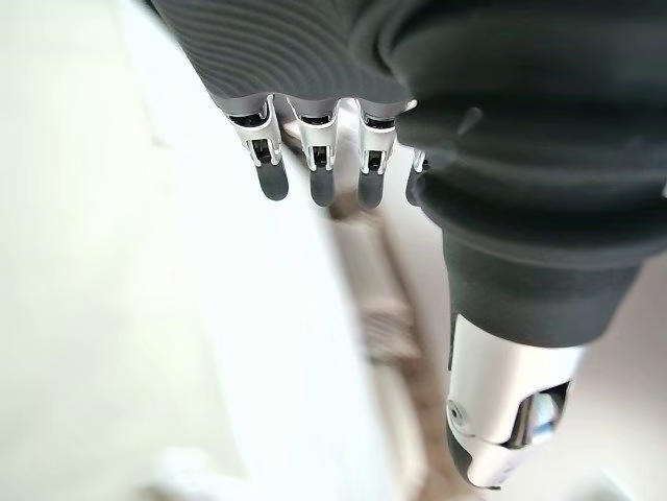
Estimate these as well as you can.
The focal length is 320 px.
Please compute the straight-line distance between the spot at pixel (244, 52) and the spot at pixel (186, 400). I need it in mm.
About 512 mm.
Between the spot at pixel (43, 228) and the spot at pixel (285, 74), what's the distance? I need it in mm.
About 415 mm.
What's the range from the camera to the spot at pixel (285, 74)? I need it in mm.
About 80 mm.
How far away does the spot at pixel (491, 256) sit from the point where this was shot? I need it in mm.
About 60 mm.
